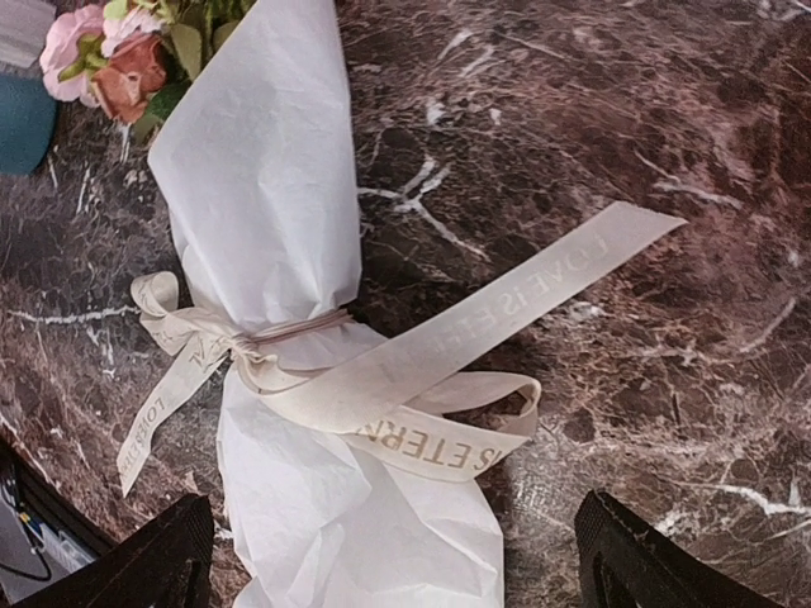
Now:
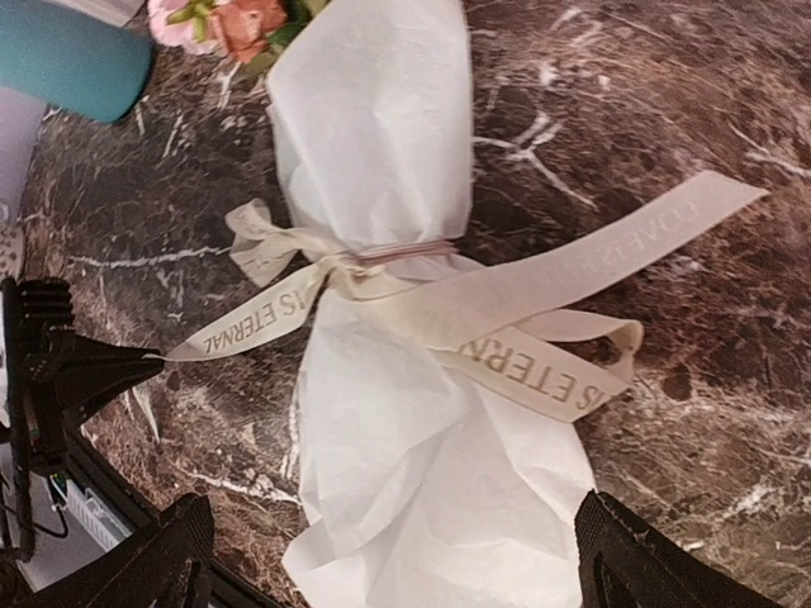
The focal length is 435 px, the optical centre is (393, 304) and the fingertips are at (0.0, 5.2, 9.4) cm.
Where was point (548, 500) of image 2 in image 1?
[457, 546]
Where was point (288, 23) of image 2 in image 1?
[167, 85]
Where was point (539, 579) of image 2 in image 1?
out of view
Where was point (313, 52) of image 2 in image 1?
[190, 127]
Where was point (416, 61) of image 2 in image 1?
[296, 127]
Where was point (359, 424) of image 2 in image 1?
[276, 496]
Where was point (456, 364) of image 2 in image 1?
[355, 443]
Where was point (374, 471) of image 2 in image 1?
[296, 537]
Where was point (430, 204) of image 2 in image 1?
[319, 279]
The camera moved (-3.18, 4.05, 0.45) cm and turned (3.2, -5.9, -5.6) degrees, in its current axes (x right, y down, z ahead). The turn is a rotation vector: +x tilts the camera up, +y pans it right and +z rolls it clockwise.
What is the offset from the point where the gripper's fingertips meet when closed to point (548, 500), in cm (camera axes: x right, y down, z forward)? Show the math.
Same point in image 1: (457, 546)
Lens distortion: too large to triangulate
Estimated depth ~ 16.5 cm
Right of the camera ~ 6.6 cm
Down from the camera ~ 8.4 cm
From the fingertips = (right, down, depth) - fingertips = (6.6, 8.4, 16.5) - (0.0, 5.2, 9.4) = (6.6, 3.2, 7.1) cm
Would the fingertips close on that exact spot? no
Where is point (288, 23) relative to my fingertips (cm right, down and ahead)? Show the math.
Same point in image 1: (167, 85)
Lens distortion: too large to triangulate
Estimated depth ~ 20.3 cm
Right of the camera ~ -5.9 cm
Down from the camera ~ -15.7 cm
From the fingertips = (right, down, depth) - fingertips = (-5.9, -15.7, 20.3) - (0.0, 5.2, 9.4) = (-5.9, -20.9, 10.9) cm
Would the fingertips close on that exact spot? no
